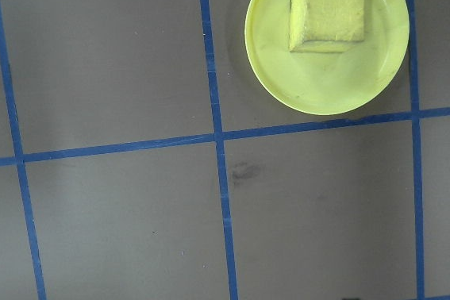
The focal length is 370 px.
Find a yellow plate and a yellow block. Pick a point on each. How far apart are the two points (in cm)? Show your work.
Yellow plate: pixel (317, 83), depth ≈ 43.3 cm
Yellow block: pixel (325, 9), depth ≈ 36.6 cm
Difference in the image plane ≈ 5.9 cm
Depth difference = 43.3 − 36.6 = 6.7 cm
Total distance = √(difference in the image plane² + depth difference²) = √(5.9² + 6.7²) = 8.9 cm
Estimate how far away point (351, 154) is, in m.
0.447
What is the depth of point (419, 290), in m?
0.471
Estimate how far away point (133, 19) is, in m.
0.427
